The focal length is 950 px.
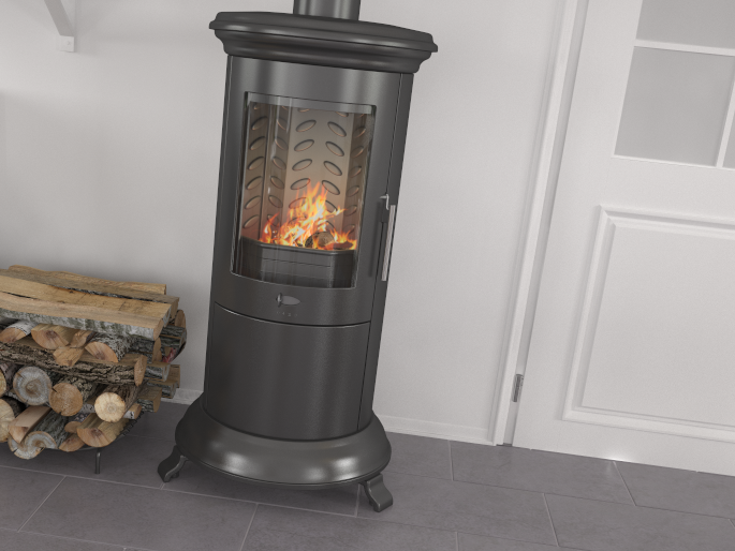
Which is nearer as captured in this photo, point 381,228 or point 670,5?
point 381,228

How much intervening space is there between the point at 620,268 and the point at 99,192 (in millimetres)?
1560

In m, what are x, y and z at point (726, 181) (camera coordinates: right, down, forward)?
(1.00, -0.26, 2.75)

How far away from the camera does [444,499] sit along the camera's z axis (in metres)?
2.53

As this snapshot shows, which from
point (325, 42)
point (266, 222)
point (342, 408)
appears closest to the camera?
point (325, 42)

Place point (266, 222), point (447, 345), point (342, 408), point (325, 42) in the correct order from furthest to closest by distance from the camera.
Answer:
point (447, 345) > point (342, 408) > point (266, 222) > point (325, 42)

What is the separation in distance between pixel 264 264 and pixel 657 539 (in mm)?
1228

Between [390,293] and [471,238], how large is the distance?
0.95 ft

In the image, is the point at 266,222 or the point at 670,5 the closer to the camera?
the point at 266,222

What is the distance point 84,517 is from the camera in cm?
219

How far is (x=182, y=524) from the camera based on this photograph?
2218 millimetres

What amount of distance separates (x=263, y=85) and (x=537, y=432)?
1.41 metres

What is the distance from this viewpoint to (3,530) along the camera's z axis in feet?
6.86

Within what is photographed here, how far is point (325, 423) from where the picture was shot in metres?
2.37

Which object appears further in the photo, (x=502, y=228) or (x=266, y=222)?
(x=502, y=228)

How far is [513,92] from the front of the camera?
272 centimetres

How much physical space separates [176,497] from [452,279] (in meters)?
1.04

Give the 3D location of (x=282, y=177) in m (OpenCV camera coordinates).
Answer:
(-0.20, -0.23, 2.21)

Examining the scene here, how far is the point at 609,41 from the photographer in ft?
8.82

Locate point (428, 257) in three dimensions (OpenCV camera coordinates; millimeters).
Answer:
(179, -51, 2838)

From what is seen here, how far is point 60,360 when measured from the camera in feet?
7.41

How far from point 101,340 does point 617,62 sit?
158 cm

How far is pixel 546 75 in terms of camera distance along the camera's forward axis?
107 inches
